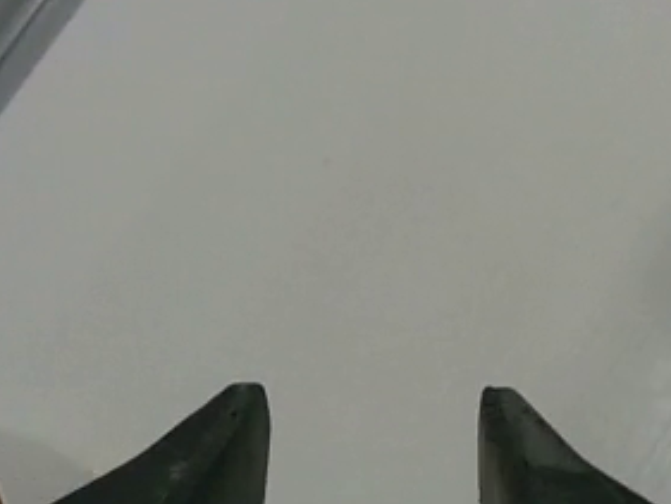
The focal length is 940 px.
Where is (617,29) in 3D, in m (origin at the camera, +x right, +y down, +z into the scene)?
(0.125, -0.098, 0.408)

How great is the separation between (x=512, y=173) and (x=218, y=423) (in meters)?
0.298

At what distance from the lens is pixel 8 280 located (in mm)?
479

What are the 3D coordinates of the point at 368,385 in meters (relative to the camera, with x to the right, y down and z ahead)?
(0.015, 0.057, 0.394)

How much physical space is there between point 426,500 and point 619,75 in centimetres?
19.9

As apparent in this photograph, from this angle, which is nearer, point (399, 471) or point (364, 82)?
point (399, 471)

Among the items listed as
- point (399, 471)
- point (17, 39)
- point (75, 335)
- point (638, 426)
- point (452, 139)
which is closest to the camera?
point (638, 426)

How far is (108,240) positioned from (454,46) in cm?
19.1

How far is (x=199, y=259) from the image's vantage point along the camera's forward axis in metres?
0.444

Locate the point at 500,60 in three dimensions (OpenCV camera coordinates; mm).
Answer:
(75, -86, 423)

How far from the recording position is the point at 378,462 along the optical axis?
1.249ft

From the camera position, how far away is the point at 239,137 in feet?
1.506

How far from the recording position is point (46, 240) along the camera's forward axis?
48.0 cm

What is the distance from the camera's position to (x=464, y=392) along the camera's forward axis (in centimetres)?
37.8

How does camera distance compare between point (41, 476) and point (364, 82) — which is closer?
point (41, 476)

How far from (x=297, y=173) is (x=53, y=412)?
16.0cm

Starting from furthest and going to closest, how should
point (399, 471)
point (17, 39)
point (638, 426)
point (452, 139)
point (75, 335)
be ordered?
point (17, 39) → point (75, 335) → point (452, 139) → point (399, 471) → point (638, 426)

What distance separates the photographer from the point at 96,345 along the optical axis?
17.64 inches

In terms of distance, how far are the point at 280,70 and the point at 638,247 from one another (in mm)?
195

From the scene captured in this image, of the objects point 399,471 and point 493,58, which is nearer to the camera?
point 399,471

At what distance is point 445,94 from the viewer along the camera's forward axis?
42.7 centimetres

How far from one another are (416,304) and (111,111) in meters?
0.201

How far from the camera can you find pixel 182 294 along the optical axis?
0.440 metres
